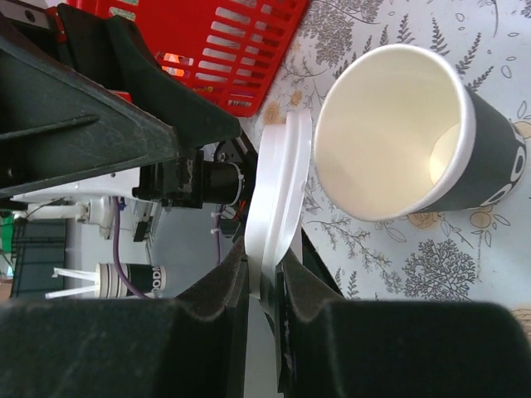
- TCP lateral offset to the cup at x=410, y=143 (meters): right 0.091
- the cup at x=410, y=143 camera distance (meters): 0.203
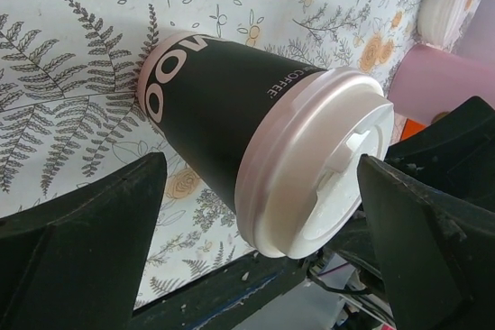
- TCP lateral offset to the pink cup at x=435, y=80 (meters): right 0.218
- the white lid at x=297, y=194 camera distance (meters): 0.124
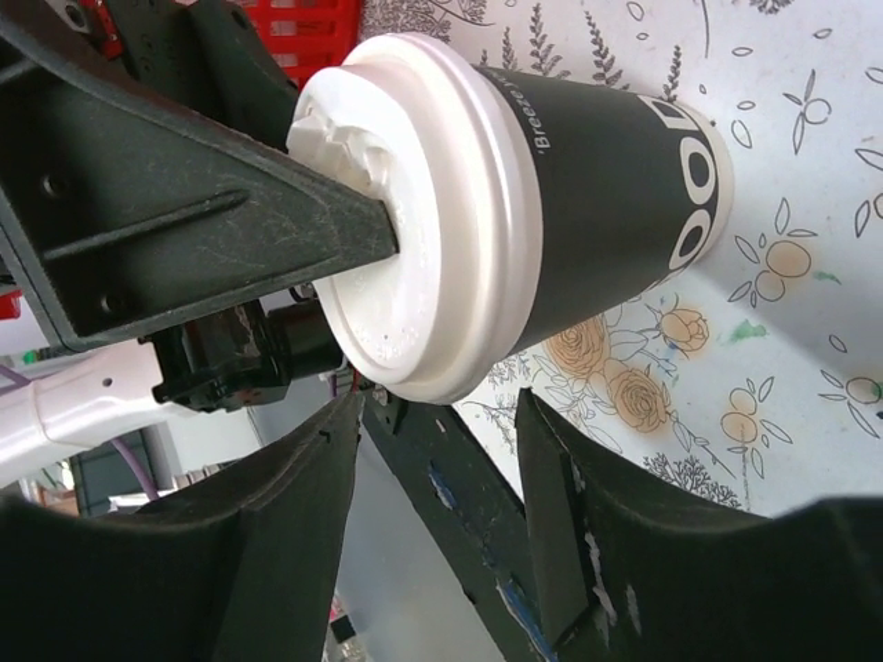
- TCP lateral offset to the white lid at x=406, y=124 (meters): left 0.006
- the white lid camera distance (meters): 0.104
